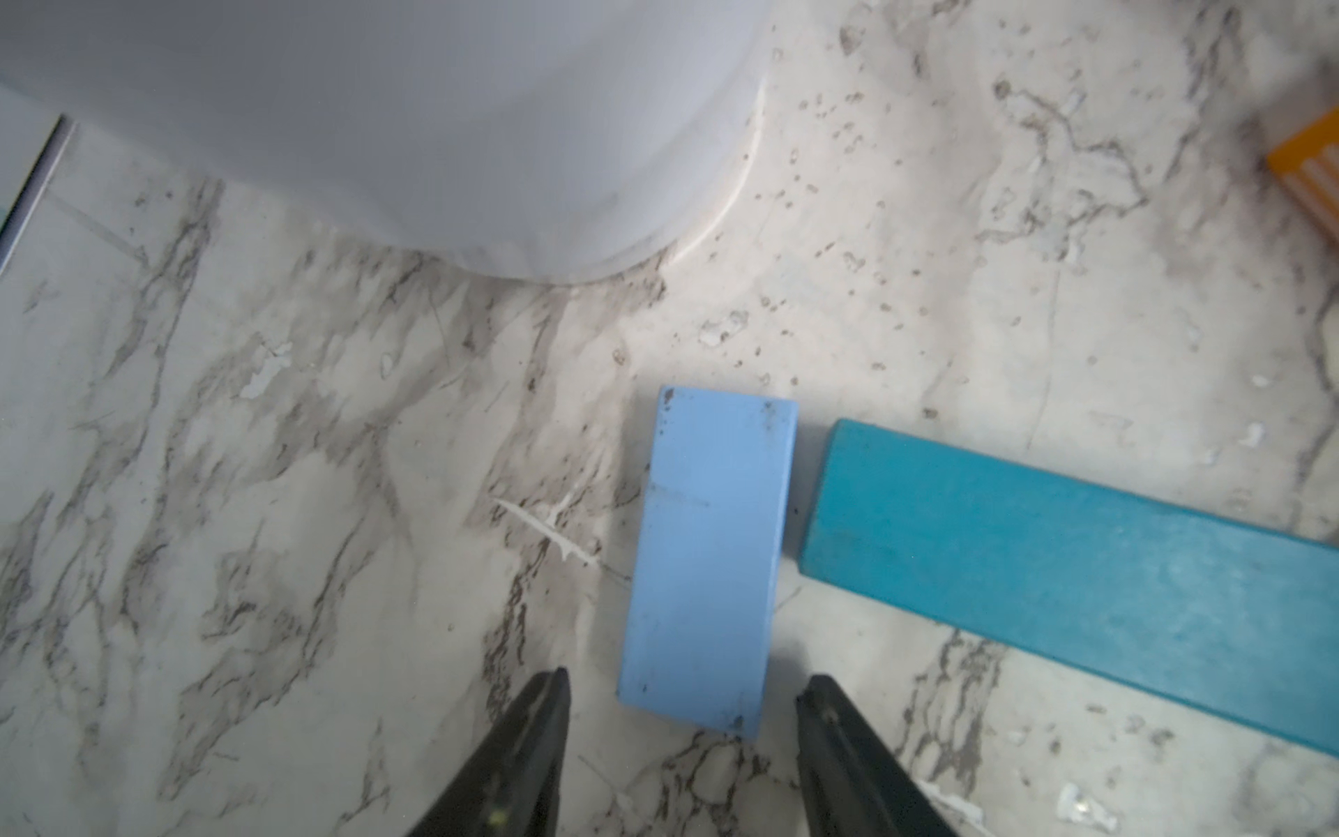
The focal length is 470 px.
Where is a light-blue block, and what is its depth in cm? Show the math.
Position in the image: (713, 507)
Endpoints: (638, 551), (776, 570)
Apparent size = sqrt((776 - 638)^2 + (570 - 551)^2) = 139 px
Actual size ≈ 2.8 cm
Distance = focal length * actual size / apparent size = 470 * 2.8 / 139 = 9.5 cm
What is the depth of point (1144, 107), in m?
0.10
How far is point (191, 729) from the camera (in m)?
0.13
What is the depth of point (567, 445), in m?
0.12
